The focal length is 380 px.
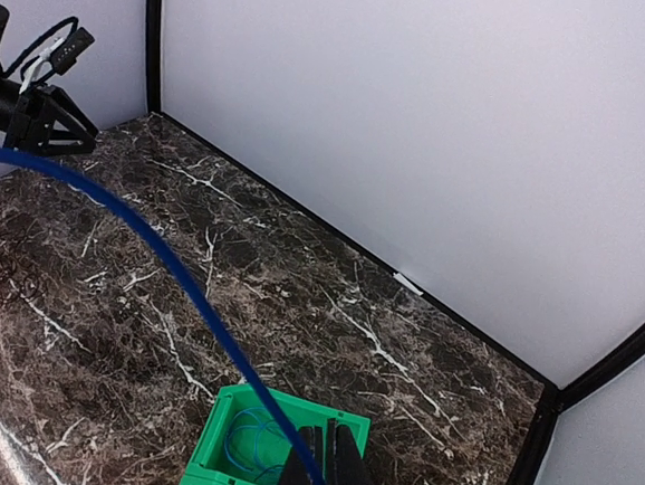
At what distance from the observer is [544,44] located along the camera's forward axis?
1.234 ft

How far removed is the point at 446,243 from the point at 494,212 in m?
0.10

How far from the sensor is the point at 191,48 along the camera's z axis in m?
0.77

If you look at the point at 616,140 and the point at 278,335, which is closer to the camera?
the point at 616,140

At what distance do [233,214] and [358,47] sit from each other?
0.37m

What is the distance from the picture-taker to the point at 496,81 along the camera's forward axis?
44.0 cm

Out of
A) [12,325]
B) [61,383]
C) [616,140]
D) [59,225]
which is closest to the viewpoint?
[616,140]

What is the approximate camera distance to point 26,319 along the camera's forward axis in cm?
45.2

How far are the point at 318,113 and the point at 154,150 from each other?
0.41m

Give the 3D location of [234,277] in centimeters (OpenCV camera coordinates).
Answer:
(-14.0, 5.6, 60.0)

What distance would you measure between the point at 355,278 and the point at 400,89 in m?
0.32

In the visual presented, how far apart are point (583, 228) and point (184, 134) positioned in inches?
33.58

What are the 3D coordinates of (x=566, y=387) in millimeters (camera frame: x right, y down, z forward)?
(447, 263, 569)

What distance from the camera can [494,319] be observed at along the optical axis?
2.025ft

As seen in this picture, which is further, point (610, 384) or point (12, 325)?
point (610, 384)

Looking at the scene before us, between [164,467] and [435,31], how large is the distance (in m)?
0.66

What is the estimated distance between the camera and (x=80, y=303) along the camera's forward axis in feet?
1.64

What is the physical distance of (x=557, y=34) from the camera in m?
0.36

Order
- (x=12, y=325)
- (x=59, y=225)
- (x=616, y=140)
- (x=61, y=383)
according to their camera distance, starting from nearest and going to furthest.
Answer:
(x=616, y=140) < (x=61, y=383) < (x=12, y=325) < (x=59, y=225)

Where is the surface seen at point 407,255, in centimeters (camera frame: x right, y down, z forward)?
(15.4, 2.3, 67.8)

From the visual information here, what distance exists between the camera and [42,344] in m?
0.43

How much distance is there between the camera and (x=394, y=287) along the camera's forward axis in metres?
0.66

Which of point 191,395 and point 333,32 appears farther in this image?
point 333,32
